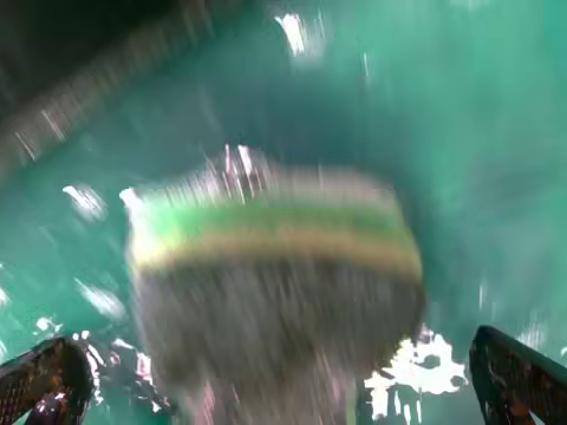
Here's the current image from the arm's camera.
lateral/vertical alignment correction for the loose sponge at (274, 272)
0.0 cm to the left and 1.8 cm up.

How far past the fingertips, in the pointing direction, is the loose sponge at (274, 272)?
~0.7 cm.

